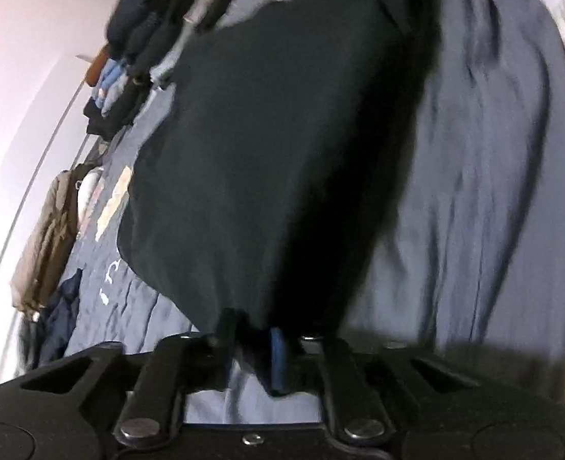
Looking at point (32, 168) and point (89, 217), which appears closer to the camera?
point (89, 217)

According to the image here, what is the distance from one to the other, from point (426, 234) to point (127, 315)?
14.74 inches

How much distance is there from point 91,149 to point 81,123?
0.151 meters

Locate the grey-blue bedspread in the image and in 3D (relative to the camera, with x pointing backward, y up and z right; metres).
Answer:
(499, 174), at (-0.131, 0.021, 0.085)

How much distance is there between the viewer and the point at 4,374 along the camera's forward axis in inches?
56.46

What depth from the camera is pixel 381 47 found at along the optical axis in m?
0.181

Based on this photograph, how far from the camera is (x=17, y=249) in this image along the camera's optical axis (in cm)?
150.4

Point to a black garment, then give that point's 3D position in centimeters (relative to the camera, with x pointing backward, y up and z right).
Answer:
(274,133), at (-21.4, 5.5, -0.4)

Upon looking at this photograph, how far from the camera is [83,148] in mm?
1689

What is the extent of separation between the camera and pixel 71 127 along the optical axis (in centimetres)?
166.2

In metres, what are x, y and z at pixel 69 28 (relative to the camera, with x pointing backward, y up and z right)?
(-1.668, 1.123, -1.162)

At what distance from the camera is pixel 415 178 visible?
0.166m

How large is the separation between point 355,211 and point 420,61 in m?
0.095

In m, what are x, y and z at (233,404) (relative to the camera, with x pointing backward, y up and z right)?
(-0.187, -0.093, -0.025)

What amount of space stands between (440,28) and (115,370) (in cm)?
22.4

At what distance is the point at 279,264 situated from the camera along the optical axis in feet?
0.520

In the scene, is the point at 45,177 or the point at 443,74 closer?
the point at 443,74

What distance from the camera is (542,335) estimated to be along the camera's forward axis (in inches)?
3.85

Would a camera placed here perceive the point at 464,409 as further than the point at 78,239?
No
